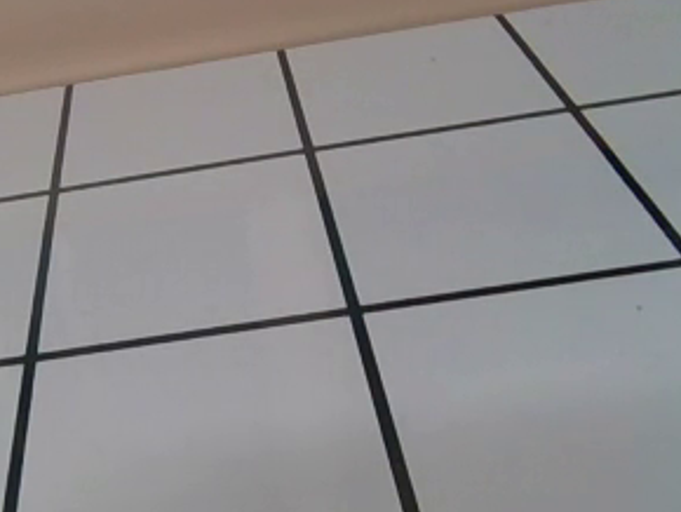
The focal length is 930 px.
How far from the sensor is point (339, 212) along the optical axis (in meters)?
0.329

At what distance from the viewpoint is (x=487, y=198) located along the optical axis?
33.0cm

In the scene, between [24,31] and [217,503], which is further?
[24,31]

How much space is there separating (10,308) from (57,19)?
0.211 m

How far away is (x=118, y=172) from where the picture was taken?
36.3cm

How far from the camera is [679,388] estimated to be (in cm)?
25.2

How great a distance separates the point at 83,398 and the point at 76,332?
0.103ft

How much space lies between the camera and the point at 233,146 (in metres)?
0.373

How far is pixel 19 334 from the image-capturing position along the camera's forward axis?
28.4cm

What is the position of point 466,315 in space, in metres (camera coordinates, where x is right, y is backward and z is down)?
(0.036, -0.280, 0.018)

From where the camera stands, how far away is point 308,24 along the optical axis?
482 mm

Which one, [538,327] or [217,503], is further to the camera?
[538,327]

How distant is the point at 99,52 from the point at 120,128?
9.2 centimetres

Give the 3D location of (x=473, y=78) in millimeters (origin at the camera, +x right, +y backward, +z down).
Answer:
(52, -405, -72)

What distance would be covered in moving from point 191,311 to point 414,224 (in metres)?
0.082

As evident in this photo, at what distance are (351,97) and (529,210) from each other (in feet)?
0.357

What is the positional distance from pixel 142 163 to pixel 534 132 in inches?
5.86

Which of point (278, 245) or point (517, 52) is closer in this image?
point (278, 245)

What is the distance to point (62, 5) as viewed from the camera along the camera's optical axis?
17.83 inches

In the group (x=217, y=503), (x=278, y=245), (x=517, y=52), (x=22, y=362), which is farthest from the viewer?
(x=517, y=52)

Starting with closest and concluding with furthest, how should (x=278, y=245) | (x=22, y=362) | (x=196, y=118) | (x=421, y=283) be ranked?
1. (x=22, y=362)
2. (x=421, y=283)
3. (x=278, y=245)
4. (x=196, y=118)

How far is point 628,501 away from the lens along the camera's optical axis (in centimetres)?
22.2

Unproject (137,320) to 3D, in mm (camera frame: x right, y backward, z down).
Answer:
(-64, -286, 20)
